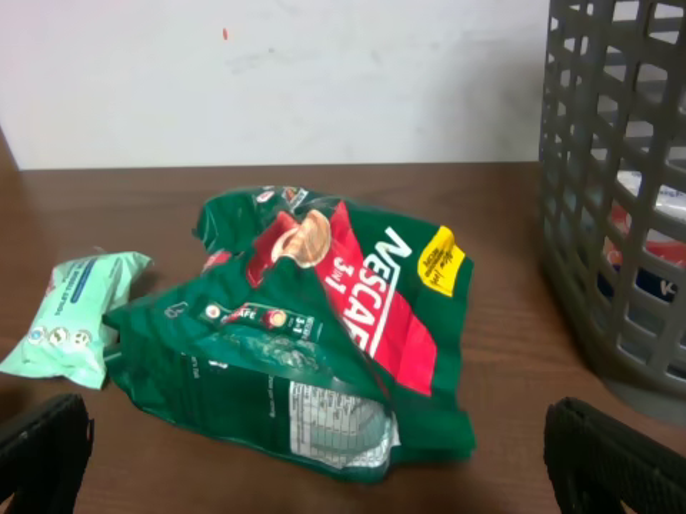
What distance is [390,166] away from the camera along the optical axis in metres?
0.609

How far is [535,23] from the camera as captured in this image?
0.516m

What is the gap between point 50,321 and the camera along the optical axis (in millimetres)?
321

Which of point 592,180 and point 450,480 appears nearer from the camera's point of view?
point 450,480

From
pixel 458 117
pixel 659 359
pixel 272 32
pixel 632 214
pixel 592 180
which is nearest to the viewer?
pixel 632 214

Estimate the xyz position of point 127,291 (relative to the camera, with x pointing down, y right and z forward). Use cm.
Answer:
(2.9, -17.5, 36.8)

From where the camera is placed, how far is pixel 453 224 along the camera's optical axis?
48.2cm

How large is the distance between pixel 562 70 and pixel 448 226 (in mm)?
194

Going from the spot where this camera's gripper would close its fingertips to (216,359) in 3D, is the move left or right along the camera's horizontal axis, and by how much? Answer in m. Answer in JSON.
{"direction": "left", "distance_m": 0.059}

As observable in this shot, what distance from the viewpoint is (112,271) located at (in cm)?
35.7

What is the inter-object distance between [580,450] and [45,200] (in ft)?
2.152

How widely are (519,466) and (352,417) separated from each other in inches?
4.09

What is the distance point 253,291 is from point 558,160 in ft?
0.771

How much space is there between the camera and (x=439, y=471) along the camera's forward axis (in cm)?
26.0

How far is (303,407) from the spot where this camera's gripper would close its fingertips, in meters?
0.146

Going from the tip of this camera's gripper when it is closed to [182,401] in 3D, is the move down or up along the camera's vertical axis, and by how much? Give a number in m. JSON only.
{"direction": "down", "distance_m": 0.051}

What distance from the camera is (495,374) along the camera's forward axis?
0.316 metres

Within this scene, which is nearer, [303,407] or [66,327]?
[303,407]

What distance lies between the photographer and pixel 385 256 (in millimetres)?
337

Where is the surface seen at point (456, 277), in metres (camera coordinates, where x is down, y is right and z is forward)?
(0.016, 0.088, 0.366)

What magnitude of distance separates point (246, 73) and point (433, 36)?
0.740 feet

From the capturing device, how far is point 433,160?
24.15 inches

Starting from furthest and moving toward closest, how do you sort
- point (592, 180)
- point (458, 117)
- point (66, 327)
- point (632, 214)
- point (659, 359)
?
point (458, 117) → point (66, 327) → point (592, 180) → point (659, 359) → point (632, 214)

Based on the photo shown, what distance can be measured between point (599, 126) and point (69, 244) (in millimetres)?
489

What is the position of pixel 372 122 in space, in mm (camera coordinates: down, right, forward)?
(-170, 36, 589)

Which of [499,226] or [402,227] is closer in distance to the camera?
[402,227]

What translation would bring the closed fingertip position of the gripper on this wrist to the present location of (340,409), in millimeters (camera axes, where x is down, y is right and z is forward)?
(42, 5, 136)
